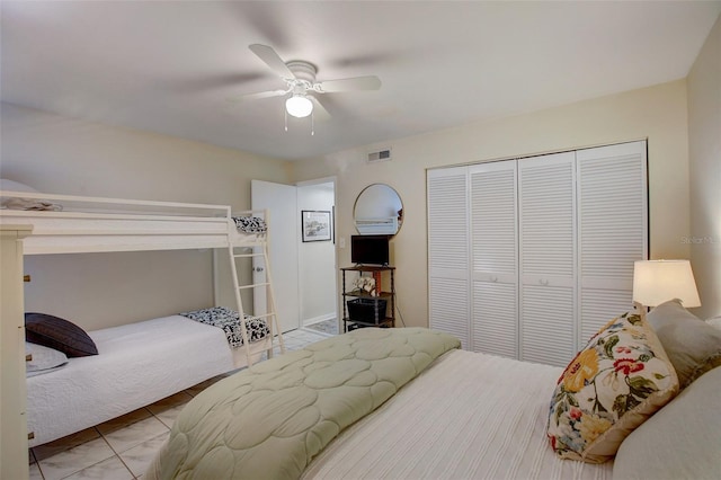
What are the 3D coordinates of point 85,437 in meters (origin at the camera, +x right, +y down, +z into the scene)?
(-1.85, 1.33, 2.14)

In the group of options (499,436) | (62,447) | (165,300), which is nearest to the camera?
(499,436)

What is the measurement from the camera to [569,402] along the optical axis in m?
1.00

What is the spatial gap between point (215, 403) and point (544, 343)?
8.89 feet

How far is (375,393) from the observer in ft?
4.17

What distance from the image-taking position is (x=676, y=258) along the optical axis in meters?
2.32

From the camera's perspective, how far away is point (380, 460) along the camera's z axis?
97cm

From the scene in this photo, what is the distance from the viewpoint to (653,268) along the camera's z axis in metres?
1.99

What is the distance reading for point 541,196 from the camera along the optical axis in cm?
282

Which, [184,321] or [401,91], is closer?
[401,91]

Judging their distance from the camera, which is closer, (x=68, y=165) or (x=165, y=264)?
(x=68, y=165)

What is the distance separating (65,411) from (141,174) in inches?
85.1

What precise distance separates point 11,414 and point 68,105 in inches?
96.8

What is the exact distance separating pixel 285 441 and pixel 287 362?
65cm

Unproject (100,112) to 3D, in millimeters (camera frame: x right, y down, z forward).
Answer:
(-2182, -1074, 2672)

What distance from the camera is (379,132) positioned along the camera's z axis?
3.38m

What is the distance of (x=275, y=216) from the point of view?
4.29 meters

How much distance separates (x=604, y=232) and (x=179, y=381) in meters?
3.53

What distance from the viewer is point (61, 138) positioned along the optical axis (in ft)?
8.93

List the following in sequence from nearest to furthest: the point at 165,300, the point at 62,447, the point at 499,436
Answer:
1. the point at 499,436
2. the point at 62,447
3. the point at 165,300

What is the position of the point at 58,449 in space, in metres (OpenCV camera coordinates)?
(-1.92, 1.33, 2.02)

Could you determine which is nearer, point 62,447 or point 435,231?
point 62,447

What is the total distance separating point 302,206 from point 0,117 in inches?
121
